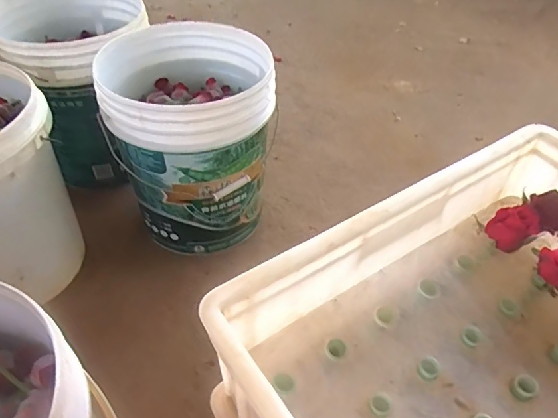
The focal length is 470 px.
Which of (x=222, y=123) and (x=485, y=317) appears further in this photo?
(x=222, y=123)

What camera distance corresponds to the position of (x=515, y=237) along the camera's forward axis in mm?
474

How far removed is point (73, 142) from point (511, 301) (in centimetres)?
88.0

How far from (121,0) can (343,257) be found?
101.0cm

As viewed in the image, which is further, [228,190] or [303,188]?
[303,188]

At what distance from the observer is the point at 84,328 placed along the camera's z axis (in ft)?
2.88

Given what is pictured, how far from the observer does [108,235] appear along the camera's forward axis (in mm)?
1051

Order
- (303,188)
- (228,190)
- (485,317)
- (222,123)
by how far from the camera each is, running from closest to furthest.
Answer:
(485,317) → (222,123) → (228,190) → (303,188)

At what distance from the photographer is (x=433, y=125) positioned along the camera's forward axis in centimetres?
132.4

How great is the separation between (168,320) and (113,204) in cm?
35.8

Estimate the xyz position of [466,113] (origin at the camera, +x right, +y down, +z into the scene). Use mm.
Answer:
(557, -285, 1383)

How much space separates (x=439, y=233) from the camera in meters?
0.50

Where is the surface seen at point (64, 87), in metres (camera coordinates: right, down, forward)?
(-0.416, -0.236, 0.902)

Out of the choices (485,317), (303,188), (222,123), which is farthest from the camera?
(303,188)

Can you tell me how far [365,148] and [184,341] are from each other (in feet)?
2.27

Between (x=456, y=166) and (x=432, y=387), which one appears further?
(x=456, y=166)

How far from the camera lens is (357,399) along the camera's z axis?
0.38 metres

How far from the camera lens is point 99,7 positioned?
1.11 meters

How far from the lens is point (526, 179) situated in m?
0.54

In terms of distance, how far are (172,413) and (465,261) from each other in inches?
20.27

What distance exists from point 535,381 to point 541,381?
0.89 inches

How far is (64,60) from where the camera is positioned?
87.2 cm

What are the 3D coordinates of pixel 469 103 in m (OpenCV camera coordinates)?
(0.589, -0.327, 1.436)
